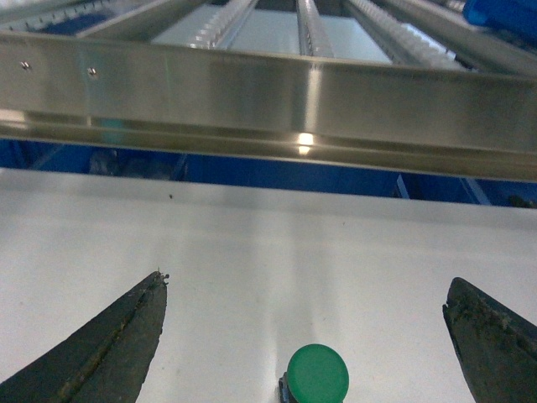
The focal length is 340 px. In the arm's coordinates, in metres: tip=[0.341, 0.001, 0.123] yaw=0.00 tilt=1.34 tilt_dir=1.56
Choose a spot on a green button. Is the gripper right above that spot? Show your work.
Green button: pixel (318, 374)
Where the gripper would land: below the picture
Gap right in the picture ≈ 0.026 m
Gap up in the picture ≈ 0.019 m
Picture right, in the arm's axes = (cos(yaw), sin(yaw)) = (cos(0.00), sin(0.00)) = (1.000, 0.000)
Picture up, in the arm's axes = (-sin(yaw), cos(yaw)) = (0.000, 1.000)
Move = gap right · picture right + gap up · picture up = 0.026 · (1.000, 0.000) + 0.019 · (0.000, 1.000) = (0.026, 0.019) m
New position = tip + move = (0.341, 0.001) + (0.026, 0.019) = (0.367, 0.020) m
Length of the move = √(0.026² + 0.019²) = 0.032 m
Lined up (within 0.02 m)? 0.032 ≥ 0.02, so no
